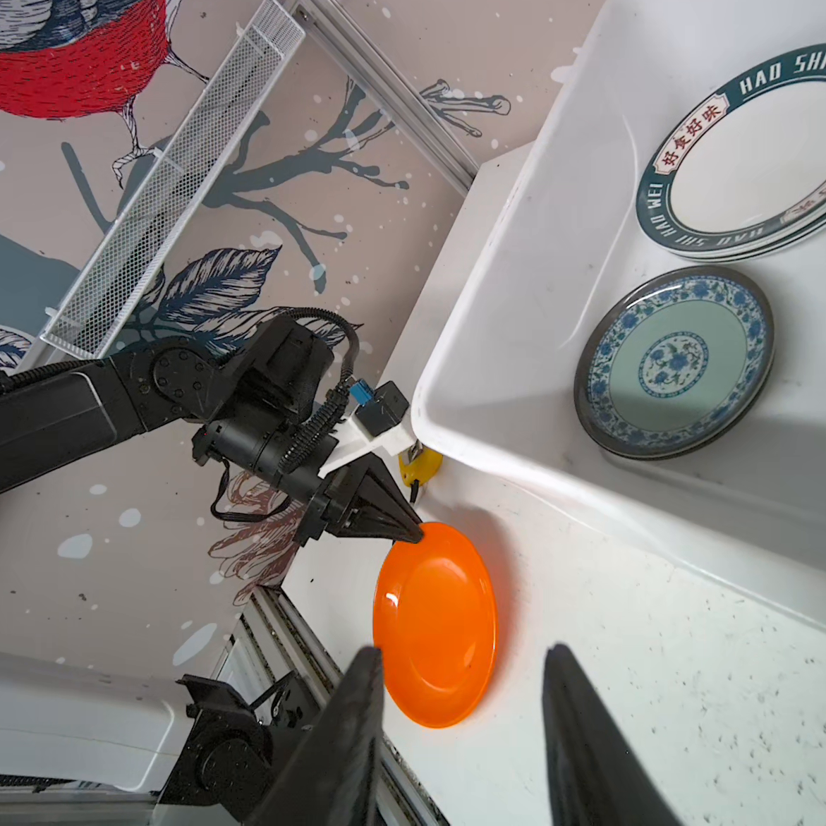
If someone blew on the teal-blue floral plate at (674, 361) from the side facing the middle of the photo, which way would it drift in the image, right or left?
a. right
b. left
a
To move the teal-blue floral plate at (674, 361) closer to the middle of the picture, which way would it have to go, right or left?
a. left
b. right
a
